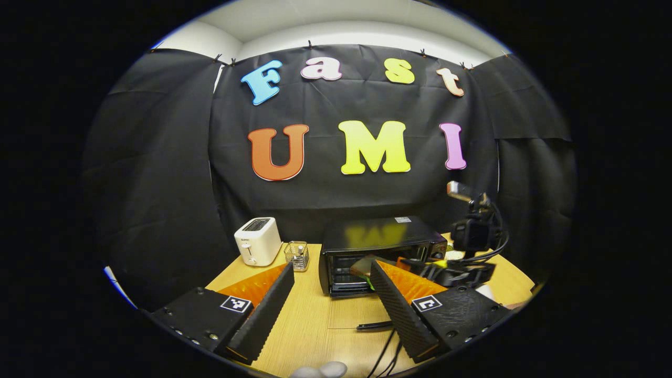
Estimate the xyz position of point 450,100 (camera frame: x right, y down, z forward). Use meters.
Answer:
(0.648, -0.585, 0.629)

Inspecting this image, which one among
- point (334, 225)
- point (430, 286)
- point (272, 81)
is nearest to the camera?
point (430, 286)

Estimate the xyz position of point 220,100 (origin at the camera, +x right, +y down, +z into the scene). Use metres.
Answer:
(-0.609, -0.564, 0.608)

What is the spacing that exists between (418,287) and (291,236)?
73.7 cm

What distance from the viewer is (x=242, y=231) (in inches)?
19.73

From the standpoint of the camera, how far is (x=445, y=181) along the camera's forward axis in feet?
2.311

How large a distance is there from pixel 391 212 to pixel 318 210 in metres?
0.329

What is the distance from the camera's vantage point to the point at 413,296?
0.253ft

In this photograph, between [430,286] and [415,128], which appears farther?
[415,128]

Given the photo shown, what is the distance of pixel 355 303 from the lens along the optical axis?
13.79 inches

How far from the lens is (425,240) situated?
0.346 metres

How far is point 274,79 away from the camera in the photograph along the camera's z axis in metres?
0.648

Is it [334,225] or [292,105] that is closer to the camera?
[334,225]

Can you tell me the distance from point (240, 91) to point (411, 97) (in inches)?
35.99

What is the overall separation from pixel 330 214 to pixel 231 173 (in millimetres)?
533

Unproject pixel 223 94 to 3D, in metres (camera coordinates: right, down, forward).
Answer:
(-0.599, -0.606, 0.605)

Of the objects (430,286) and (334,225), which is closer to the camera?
(430,286)

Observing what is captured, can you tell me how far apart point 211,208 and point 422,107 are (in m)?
1.214

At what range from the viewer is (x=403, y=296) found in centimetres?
7.8

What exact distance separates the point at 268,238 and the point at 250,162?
41.8 cm

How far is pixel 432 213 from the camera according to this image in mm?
728

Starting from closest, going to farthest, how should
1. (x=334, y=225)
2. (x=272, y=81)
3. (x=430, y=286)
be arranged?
(x=430, y=286), (x=334, y=225), (x=272, y=81)

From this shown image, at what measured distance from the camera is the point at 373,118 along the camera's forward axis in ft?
2.297
